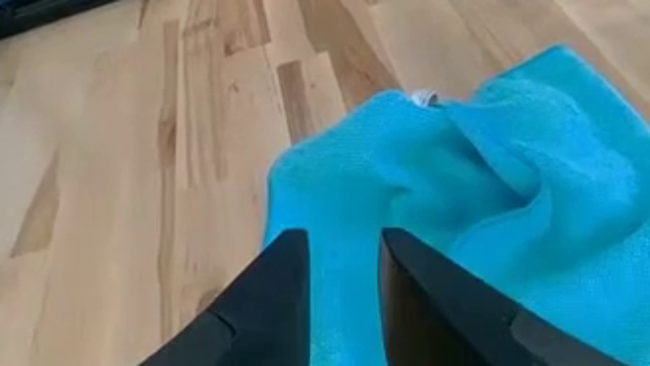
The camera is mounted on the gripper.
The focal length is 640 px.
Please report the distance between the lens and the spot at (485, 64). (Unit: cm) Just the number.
46.2
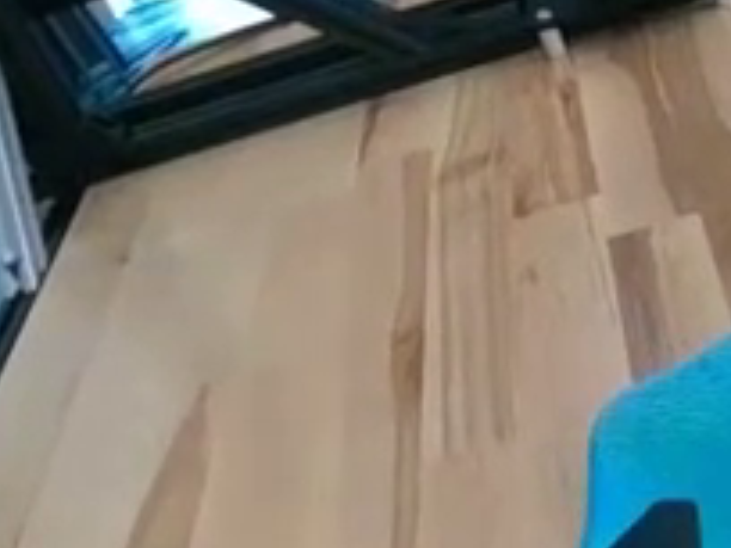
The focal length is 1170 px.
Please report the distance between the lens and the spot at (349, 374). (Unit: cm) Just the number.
52.1
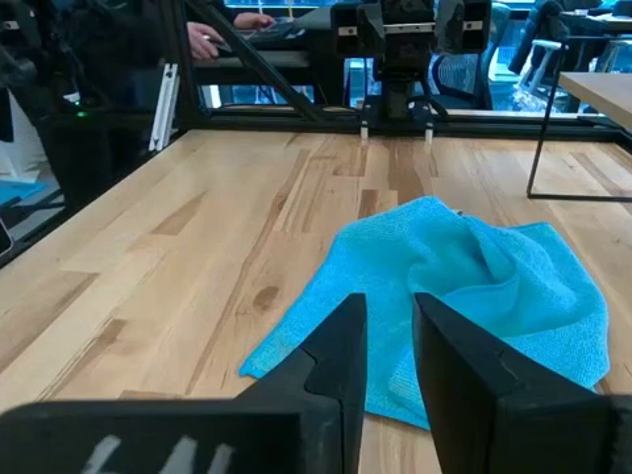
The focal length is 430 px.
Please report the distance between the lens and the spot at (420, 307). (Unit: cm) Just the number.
9.5
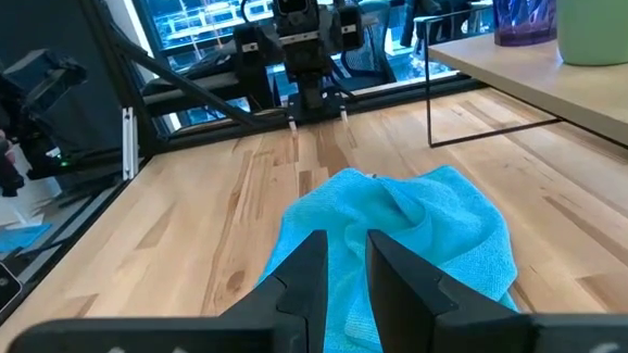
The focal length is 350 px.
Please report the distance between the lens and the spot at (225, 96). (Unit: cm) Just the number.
104.8
